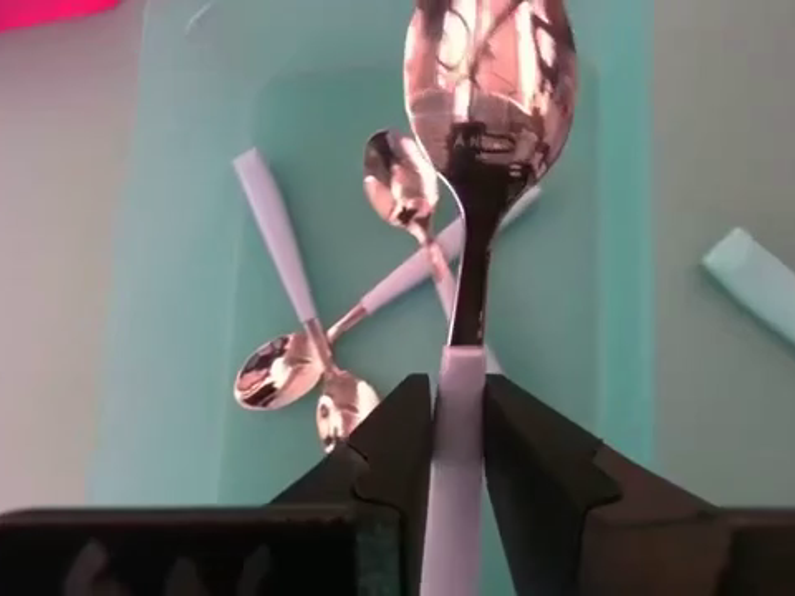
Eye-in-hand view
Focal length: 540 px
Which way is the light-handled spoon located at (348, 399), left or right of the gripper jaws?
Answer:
left
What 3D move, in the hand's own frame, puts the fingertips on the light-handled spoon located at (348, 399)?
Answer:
left 0.035 metres, then down 0.059 metres, then forward 0.100 metres
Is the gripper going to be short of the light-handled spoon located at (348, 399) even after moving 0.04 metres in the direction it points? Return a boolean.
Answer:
true
